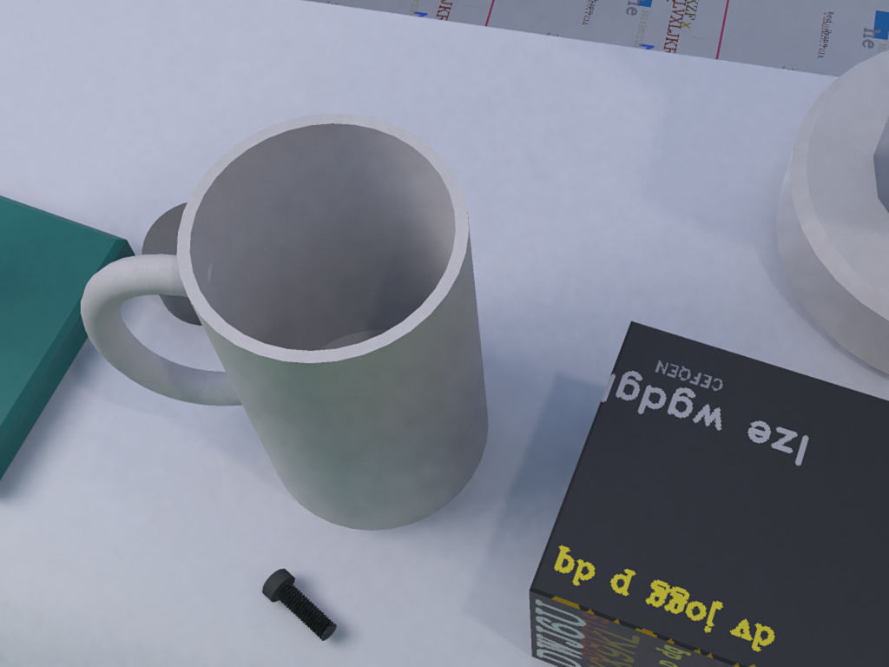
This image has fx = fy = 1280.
Tell me the distance from the viewpoint to the spot at pixel (879, 70).
A: 0.68 m B: 0.40 m
B
Out of the spot at pixel (786, 10) and the bolt at (298, 603), which one is the farther away?
A: the spot at pixel (786, 10) B: the bolt at (298, 603)
A
Given 0.1 m, is the mug at (325, 278) nearer the camera than that?
A: No B: Yes
A
